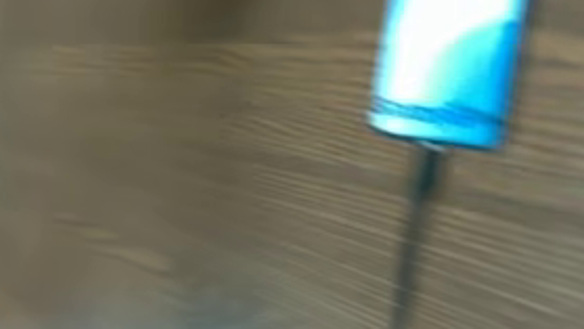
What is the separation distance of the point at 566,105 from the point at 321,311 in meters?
0.17

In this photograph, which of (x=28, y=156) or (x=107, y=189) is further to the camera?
(x=28, y=156)

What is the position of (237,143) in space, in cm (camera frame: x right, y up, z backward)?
(-3.6, 1.4, -45.7)

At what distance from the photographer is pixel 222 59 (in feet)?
1.58

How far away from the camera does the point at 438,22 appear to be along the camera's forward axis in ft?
1.06

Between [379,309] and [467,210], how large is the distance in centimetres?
7.2

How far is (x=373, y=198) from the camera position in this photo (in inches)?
13.94

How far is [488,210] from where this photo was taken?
29.9cm

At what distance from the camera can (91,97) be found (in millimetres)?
657

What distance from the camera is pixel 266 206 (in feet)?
1.39

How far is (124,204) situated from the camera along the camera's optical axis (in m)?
0.58

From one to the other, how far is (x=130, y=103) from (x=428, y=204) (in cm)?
34.1

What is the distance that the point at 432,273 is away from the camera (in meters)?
0.32

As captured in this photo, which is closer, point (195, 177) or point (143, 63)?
point (195, 177)

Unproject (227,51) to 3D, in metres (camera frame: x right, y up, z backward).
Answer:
(-0.045, 0.079, -0.479)

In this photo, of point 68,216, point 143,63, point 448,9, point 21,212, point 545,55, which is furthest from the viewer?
point 21,212

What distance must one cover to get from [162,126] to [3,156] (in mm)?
404

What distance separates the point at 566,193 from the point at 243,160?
228mm

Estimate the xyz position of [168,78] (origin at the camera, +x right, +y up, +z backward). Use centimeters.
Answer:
(-9.7, 6.7, -54.1)

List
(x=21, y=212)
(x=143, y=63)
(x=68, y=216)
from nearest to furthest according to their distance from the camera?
(x=143, y=63), (x=68, y=216), (x=21, y=212)

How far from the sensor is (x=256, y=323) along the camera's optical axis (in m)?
0.42

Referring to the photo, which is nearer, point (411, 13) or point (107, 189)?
point (411, 13)

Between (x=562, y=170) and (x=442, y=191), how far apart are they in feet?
0.20
